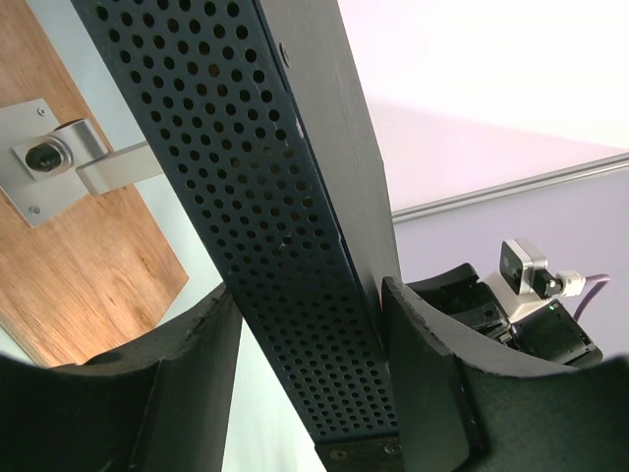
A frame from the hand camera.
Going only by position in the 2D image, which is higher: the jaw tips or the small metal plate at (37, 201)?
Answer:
In the 2D image, the small metal plate at (37, 201) appears higher than the jaw tips.
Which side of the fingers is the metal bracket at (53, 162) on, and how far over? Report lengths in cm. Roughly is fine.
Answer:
For the metal bracket at (53, 162): 22 cm left.
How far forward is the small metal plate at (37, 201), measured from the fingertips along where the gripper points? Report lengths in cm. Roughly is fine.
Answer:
The small metal plate at (37, 201) is 16 cm ahead.
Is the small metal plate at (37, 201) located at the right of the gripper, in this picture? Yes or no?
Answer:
No
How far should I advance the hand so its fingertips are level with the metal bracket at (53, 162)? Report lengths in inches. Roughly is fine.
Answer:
7 in from the fingertips.
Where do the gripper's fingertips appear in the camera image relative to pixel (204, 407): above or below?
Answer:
In the camera image, the gripper's fingertips are above pixel (204, 407).
